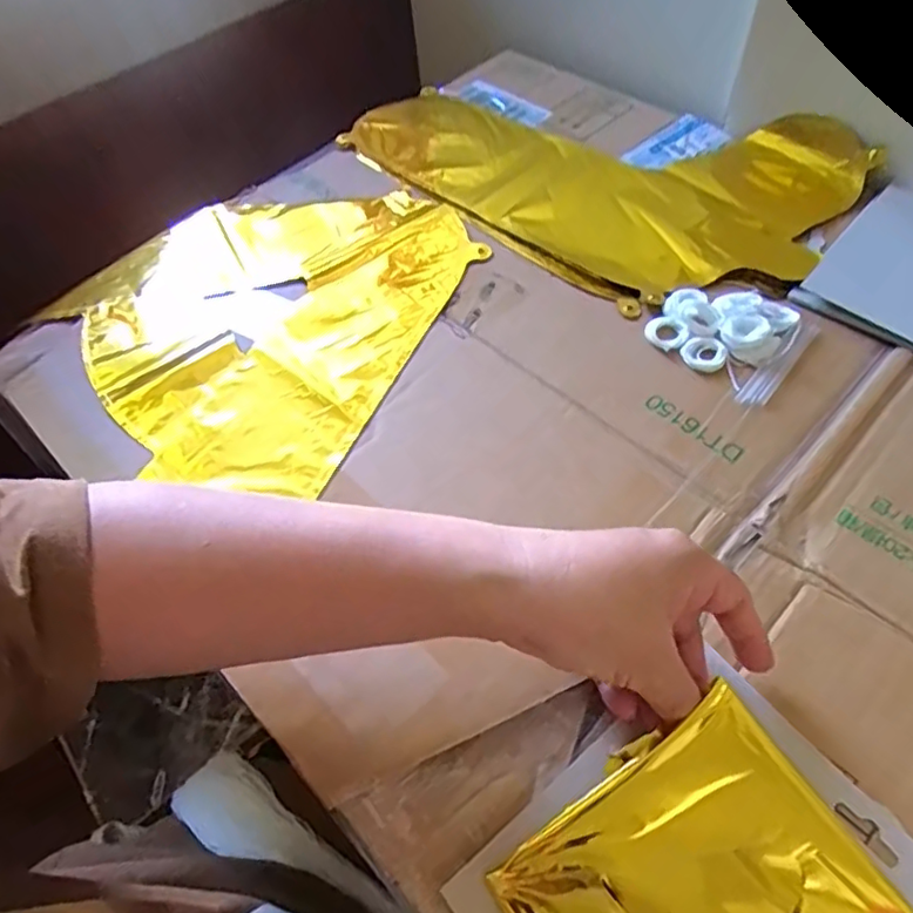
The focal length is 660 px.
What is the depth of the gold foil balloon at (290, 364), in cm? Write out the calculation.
Opposite edges: (37, 315), (438, 315)
True span ≈ 28.8 cm
Span in the image = 438 − 37 = 401 px
Distance from the camera = focal length × true span ÷ span in the image = 660 × 28.8 ÷ 401 = 47.4 cm
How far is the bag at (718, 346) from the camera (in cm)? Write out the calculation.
Opposite edges: (670, 293), (789, 370)
True span ≈ 9.1 cm
Span in the image = √((789 − 670)² + (370 − 293)²) = 142 px
Distance from the camera = focal length × true span ÷ span in the image = 660 × 9.1 ÷ 142 = 42.3 cm
